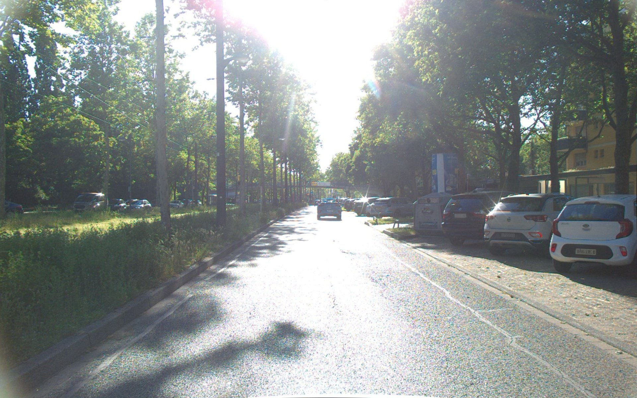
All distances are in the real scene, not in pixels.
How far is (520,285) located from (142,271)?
21.5 ft

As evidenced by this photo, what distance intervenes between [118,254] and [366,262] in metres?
6.41

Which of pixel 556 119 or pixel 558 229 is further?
pixel 556 119

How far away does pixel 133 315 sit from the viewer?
6.71 m

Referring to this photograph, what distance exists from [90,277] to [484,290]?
637 centimetres

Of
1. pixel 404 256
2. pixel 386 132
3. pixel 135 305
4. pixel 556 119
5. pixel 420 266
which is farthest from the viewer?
pixel 386 132

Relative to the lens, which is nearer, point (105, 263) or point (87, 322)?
point (87, 322)

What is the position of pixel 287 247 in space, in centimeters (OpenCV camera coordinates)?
(-114, 156, 1695)

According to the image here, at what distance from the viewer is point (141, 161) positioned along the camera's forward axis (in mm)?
74101

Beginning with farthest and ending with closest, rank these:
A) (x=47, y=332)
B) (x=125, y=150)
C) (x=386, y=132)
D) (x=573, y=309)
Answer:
(x=125, y=150)
(x=386, y=132)
(x=573, y=309)
(x=47, y=332)

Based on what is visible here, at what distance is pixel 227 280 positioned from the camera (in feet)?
32.9

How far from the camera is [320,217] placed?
3872 centimetres

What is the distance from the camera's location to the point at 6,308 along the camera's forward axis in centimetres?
459

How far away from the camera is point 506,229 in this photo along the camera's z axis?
13354mm

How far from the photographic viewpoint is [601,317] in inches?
277

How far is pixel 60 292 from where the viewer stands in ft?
21.1

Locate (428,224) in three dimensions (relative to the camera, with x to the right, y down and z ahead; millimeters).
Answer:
(4014, 1030, 20570)

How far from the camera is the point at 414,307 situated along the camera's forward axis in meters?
7.70

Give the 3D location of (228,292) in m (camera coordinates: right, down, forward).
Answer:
(-1.58, 1.53, 8.85)

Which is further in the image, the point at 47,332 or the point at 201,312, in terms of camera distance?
the point at 201,312

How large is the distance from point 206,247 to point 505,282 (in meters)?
7.54

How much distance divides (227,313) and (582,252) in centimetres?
696

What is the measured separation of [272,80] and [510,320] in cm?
3226
